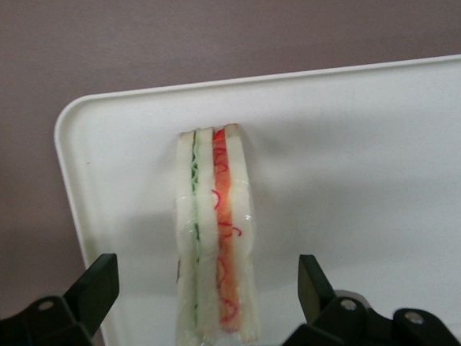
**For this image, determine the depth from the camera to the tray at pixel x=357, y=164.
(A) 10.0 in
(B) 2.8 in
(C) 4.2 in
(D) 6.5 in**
(A)

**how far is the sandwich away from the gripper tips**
1.1 in

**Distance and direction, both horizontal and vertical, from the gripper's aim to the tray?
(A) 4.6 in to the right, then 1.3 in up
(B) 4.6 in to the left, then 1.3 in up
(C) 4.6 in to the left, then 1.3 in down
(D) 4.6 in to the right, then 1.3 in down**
(A)

